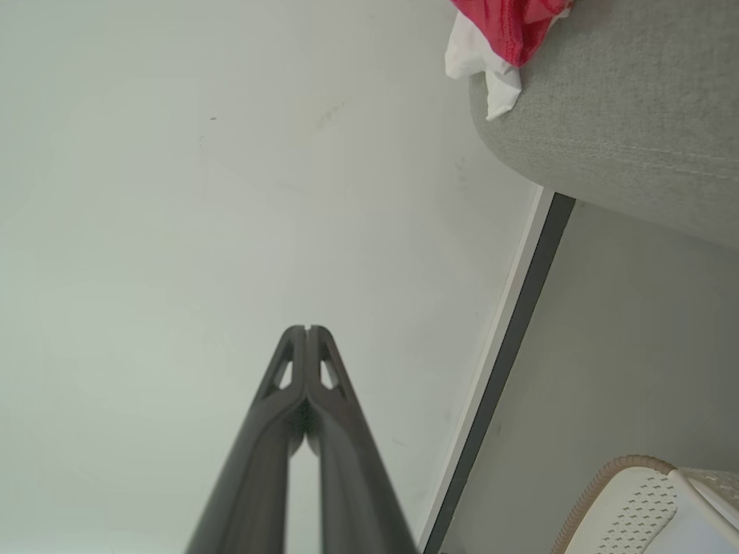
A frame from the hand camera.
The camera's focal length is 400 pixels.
depth of the spot at pixel 200,133
Use centimetres. Answer in JSON.
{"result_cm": 55.1}
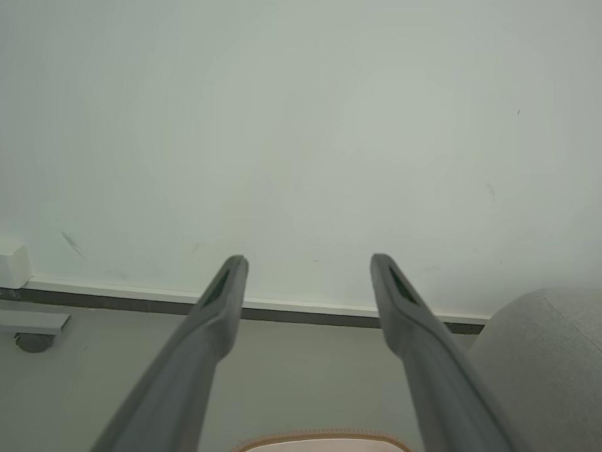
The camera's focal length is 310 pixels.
depth of the spot at pixel 194,141
Use centimetres. Answer in JSON.
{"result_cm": 58.8}
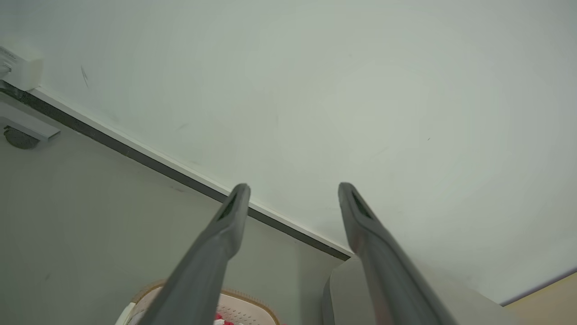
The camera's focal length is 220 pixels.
depth of the spot at pixel 527,142
Use centimetres. Answer in JSON.
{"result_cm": 67.1}
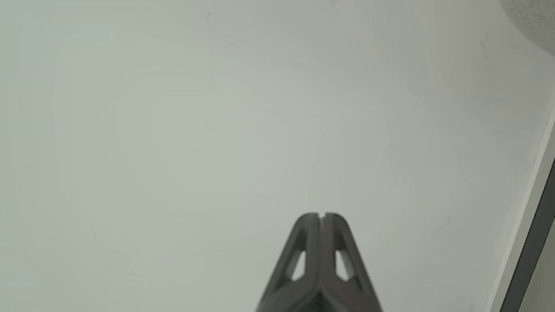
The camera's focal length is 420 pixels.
depth of the spot at pixel 306,29
Use centimetres. Answer in JSON.
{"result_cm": 60.1}
